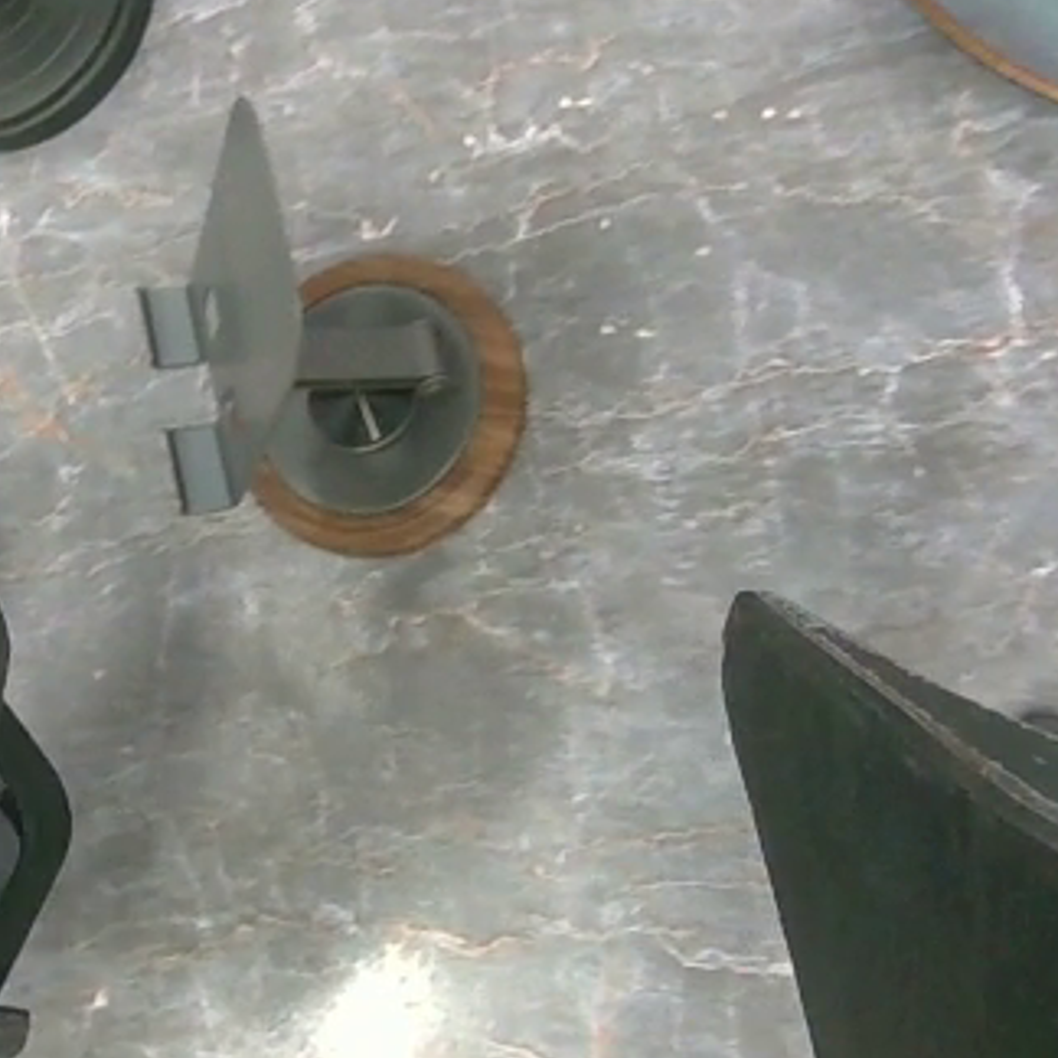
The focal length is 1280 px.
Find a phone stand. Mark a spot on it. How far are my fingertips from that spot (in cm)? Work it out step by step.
Where the fingertips would meet: pixel (359, 625), depth ≈ 14.9 cm
Phone stand: pixel (370, 380), depth ≈ 36.3 cm
Forward = object depth - fingertip depth = 36.3 - 14.9 = 21.4 cm
Right of the fingertips ≈ 0.0 cm
Down from the fingertips ≈ -3.9 cm
Total distance = √(forward² + right² + down²) = √(21.4² + 0.0² + (-3.9)²) = 21.8 cm
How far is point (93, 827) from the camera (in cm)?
39.4
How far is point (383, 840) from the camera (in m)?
0.36
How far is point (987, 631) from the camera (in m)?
0.32
